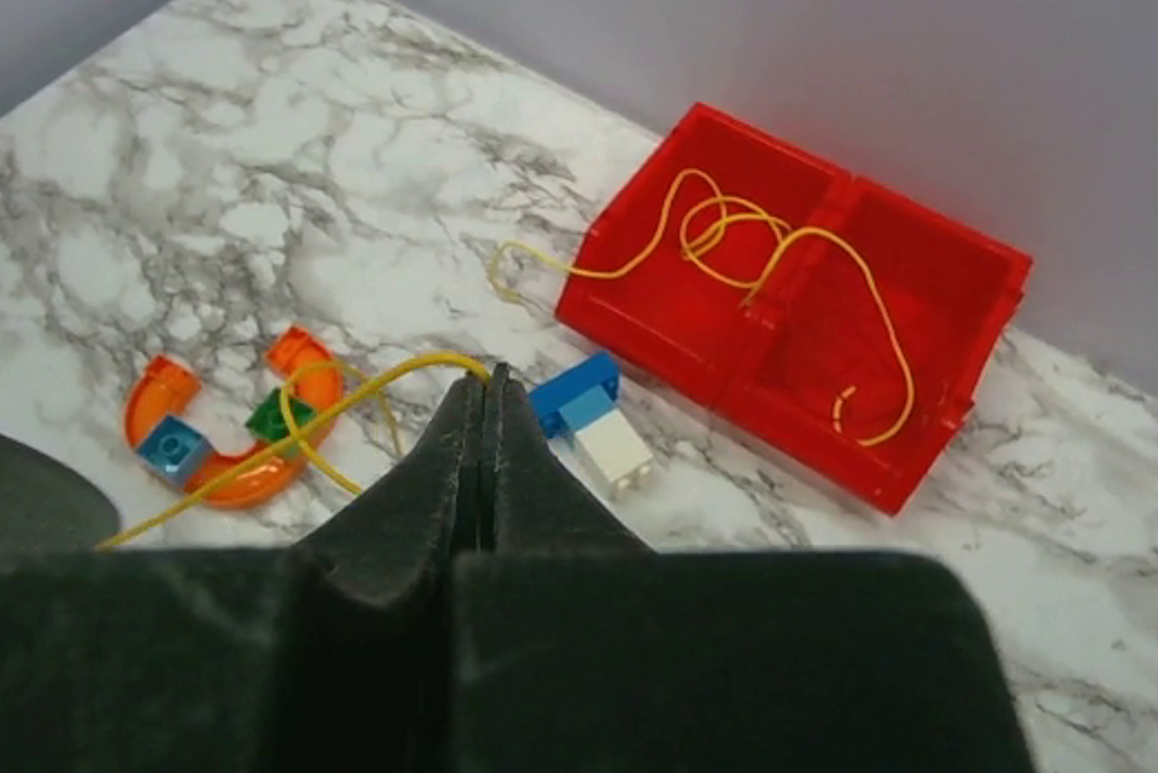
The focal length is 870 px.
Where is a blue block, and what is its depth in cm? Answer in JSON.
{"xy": [173, 450], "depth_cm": 53.2}
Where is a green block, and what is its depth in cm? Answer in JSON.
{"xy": [266, 421], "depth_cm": 53.2}
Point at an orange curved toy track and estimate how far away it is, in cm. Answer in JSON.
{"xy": [169, 384], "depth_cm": 57.1}
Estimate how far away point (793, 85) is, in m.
0.592
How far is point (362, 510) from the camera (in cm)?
9.1
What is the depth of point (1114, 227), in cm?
51.0
